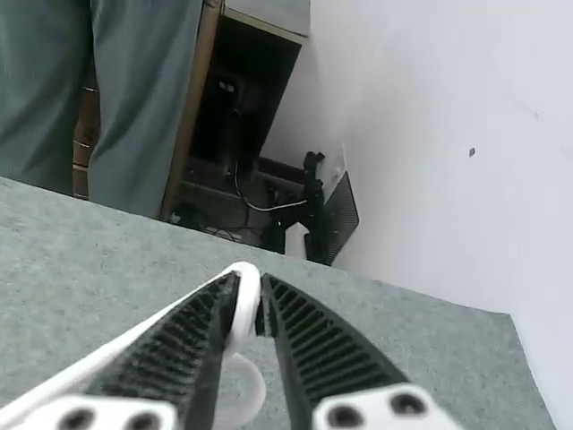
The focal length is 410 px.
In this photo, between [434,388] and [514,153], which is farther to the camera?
[514,153]

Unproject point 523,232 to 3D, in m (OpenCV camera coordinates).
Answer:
(0.395, 0.036, 0.667)

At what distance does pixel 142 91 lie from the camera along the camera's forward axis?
874 millimetres

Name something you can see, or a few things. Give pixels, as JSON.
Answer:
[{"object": "white cord", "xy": [244, 358]}]

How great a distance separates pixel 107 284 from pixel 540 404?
0.552 meters

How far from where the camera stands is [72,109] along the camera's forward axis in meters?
0.896

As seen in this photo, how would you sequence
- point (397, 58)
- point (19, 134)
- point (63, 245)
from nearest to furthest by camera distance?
point (63, 245) < point (19, 134) < point (397, 58)

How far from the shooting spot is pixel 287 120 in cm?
193.0

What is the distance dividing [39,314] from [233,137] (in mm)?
1441

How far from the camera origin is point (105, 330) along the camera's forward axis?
1.314ft

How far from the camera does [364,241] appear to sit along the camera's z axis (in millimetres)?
1251

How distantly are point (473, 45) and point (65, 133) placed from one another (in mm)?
938

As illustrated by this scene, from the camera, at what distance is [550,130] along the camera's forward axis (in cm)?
65.6

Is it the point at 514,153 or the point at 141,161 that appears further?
the point at 141,161

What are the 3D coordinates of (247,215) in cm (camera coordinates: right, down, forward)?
(-14.2, 2.1, 169.6)

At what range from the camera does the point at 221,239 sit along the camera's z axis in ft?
1.739

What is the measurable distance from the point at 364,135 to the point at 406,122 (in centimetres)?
29.0

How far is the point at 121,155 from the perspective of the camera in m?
0.971
